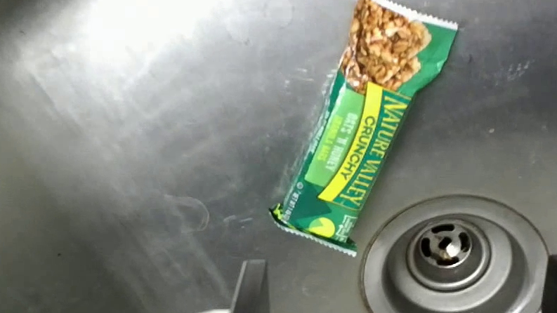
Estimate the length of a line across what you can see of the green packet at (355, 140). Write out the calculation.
Actual size ≈ 13.2 cm
Opposite edges: (315, 240), (410, 9)
Size in the image = √((410 − 315)² + (240 − 9)²) = 250 px
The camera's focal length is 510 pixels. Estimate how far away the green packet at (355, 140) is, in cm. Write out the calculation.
Depth = focal length × actual size ÷ size in the image = 510 × 13.2 ÷ 250 = 26.9 cm
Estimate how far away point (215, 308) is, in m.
0.338
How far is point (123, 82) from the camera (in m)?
0.283
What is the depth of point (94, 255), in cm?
30.7
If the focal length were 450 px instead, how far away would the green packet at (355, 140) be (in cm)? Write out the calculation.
Depth = focal length × actual size ÷ size in the image = 450 × 13.2 ÷ 250 = 23.8 cm
